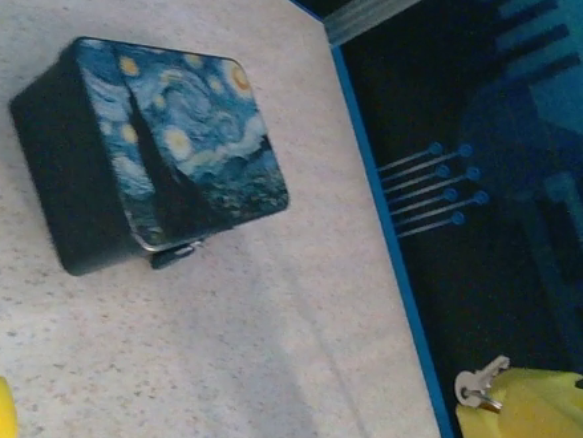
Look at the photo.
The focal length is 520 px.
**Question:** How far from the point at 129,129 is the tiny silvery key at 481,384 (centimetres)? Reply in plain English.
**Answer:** roughly 22.0 cm

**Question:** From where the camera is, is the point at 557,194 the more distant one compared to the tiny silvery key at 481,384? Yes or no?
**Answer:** yes

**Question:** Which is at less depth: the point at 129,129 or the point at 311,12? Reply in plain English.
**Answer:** The point at 129,129 is closer.

